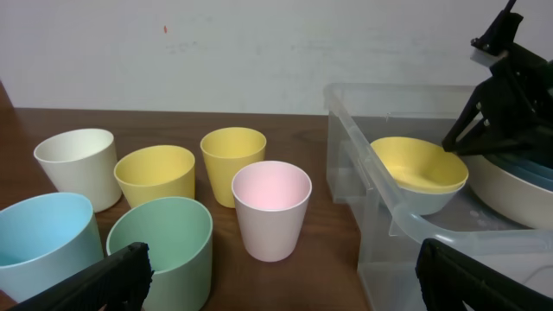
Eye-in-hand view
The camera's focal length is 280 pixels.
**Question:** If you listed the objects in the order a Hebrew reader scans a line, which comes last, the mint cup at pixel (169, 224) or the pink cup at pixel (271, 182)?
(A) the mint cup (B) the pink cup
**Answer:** A

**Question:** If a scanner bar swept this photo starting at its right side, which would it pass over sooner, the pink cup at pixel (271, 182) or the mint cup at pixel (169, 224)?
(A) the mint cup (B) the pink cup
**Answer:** B

